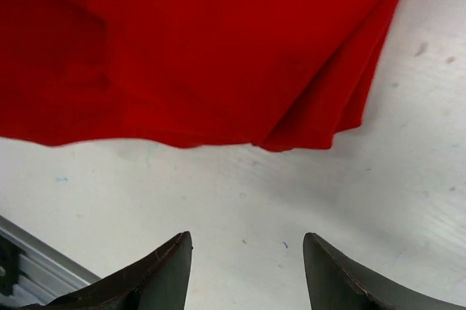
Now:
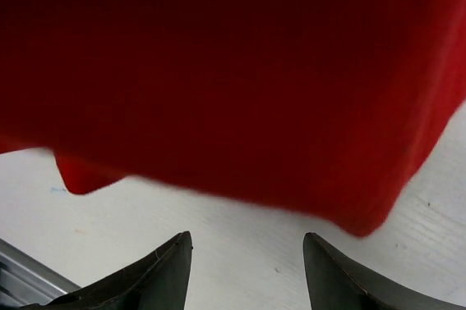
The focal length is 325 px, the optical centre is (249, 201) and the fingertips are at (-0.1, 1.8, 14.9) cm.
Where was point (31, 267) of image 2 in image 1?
[49, 255]
